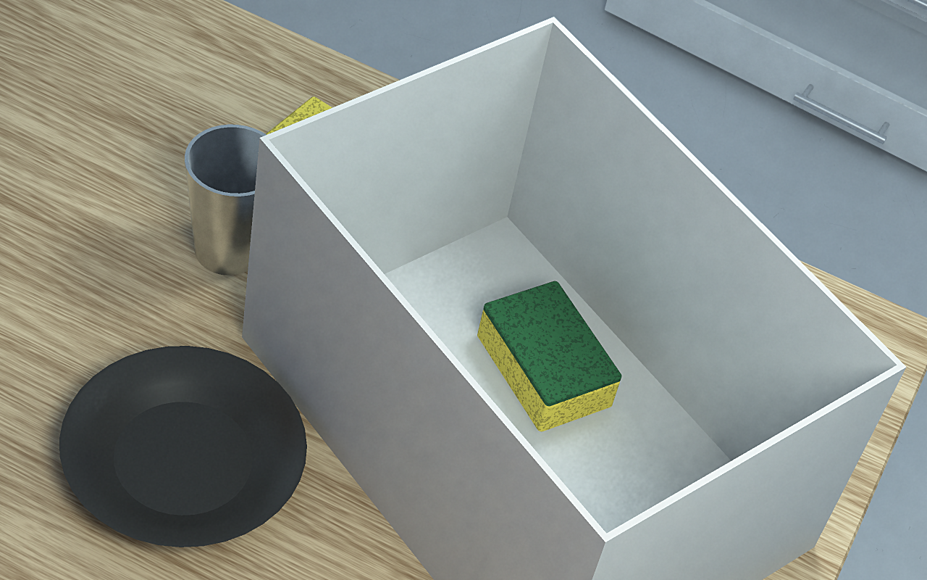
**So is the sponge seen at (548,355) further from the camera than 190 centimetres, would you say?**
No

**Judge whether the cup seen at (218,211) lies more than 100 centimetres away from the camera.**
Yes

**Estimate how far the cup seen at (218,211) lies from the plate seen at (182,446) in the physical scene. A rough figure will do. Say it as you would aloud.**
Eighteen centimetres

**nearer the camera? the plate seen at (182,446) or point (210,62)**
The plate seen at (182,446)

